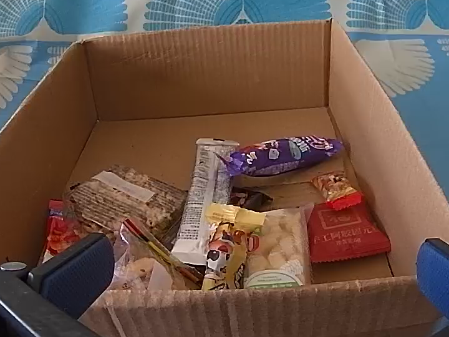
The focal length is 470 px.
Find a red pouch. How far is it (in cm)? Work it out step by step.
Position in the image: (337, 234)
Edge pixels: (308, 234), (376, 226)
Size in the image = √((376 − 308)² + (234 − 226)²) = 68 px
Physical size ≈ 4.8 cm
Distance from the camera = focal length × physical size ÷ size in the image = 470 × 4.8 ÷ 68 = 33.2 cm
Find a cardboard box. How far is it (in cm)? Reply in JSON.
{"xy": [133, 98], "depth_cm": 49.9}
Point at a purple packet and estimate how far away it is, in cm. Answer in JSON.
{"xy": [282, 155], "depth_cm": 39.2}
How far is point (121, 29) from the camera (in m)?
0.63
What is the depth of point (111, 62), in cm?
47.6
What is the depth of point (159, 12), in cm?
64.0
